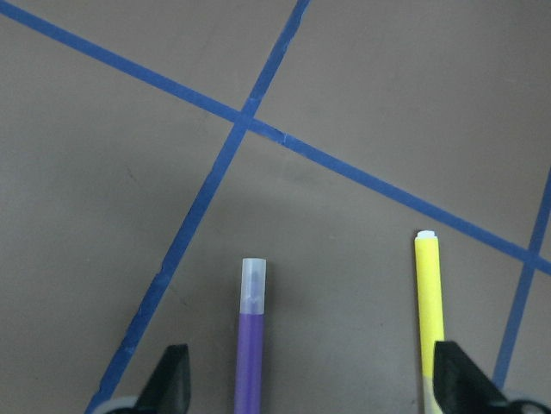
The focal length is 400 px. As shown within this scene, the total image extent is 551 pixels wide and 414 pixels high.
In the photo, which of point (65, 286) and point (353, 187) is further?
point (353, 187)

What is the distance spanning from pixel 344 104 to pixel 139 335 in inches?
8.42

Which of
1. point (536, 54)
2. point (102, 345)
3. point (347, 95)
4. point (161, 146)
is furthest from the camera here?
point (536, 54)

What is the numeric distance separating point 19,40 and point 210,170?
0.154 metres

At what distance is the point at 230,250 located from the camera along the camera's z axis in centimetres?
27.3

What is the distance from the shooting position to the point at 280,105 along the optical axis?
291 millimetres

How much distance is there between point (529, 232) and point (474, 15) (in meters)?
0.180

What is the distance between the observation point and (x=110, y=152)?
10.58 inches

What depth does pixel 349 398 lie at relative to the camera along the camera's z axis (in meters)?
0.271

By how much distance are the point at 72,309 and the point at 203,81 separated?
0.174 metres

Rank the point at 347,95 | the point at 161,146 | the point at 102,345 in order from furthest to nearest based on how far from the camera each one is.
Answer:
the point at 347,95
the point at 161,146
the point at 102,345

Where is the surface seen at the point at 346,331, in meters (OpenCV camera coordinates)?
(0.044, 0.086, 0.278)

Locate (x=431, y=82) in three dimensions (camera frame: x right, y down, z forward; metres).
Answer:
(0.116, -0.097, 0.313)

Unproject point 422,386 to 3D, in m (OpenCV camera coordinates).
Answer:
(0.098, 0.126, 0.281)

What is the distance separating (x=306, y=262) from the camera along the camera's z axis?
0.281 m

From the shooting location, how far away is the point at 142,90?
0.278 m

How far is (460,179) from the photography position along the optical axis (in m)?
0.306

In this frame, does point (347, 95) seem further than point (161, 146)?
Yes

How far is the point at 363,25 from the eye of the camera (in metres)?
0.310

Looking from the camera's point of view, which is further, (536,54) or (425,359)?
(536,54)

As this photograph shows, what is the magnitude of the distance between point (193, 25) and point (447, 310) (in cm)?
27.5

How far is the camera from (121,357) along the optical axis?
0.252 metres

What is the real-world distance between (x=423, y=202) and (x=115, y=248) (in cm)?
21.8
